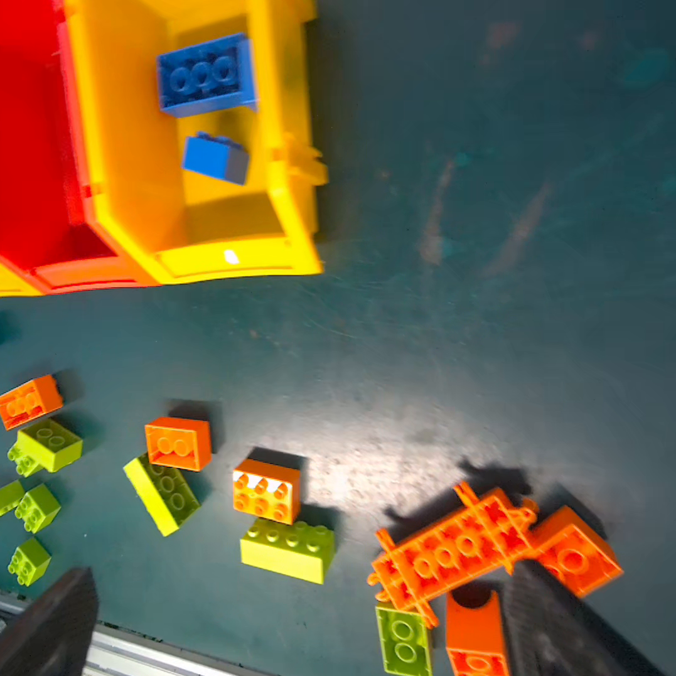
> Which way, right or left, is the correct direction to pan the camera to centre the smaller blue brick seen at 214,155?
Left.
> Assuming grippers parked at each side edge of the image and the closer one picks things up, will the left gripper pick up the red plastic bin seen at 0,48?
Yes.
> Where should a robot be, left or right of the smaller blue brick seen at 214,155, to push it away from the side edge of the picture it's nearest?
Left.
